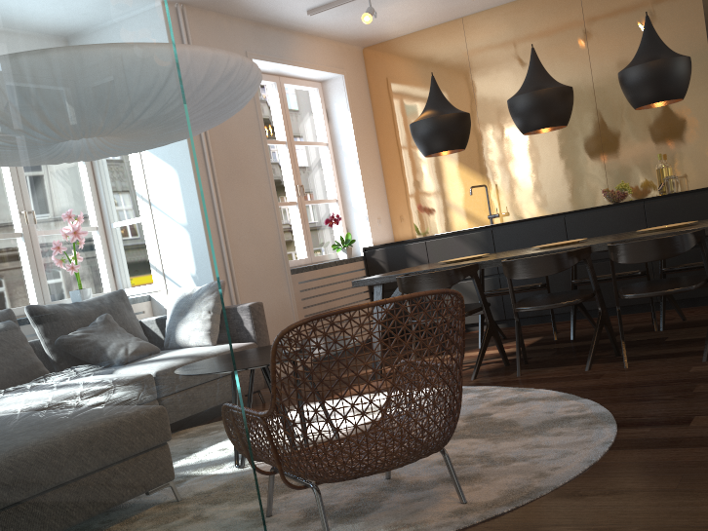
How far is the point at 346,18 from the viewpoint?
742cm

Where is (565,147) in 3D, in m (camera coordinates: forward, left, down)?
(7.69, -1.86, -1.03)

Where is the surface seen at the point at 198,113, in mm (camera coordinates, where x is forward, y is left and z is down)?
(3320, 588, -571)

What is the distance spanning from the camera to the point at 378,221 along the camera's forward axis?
837 centimetres

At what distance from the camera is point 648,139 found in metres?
7.33

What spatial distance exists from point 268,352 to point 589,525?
199cm

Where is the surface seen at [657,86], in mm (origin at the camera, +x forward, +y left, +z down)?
(5014, -1734, -1018)

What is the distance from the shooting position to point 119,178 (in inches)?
71.3

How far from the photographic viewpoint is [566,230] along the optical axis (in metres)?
7.04

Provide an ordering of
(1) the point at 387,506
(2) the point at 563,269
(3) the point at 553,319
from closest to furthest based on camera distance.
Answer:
1. (1) the point at 387,506
2. (2) the point at 563,269
3. (3) the point at 553,319

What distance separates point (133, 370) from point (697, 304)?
5.69 m

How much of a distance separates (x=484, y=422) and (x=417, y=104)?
16.4ft

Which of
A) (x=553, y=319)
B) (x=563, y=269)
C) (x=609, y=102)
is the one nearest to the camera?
(x=563, y=269)

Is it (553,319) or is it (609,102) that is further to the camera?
(609,102)

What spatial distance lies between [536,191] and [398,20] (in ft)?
6.37

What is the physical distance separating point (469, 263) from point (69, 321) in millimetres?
3588

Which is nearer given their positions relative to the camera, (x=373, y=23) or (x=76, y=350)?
(x=76, y=350)

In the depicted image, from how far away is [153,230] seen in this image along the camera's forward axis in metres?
1.78

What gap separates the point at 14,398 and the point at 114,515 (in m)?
0.39

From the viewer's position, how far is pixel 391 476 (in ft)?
10.5

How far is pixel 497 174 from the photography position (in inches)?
316

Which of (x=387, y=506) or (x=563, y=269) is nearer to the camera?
(x=387, y=506)

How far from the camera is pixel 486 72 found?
7983 mm
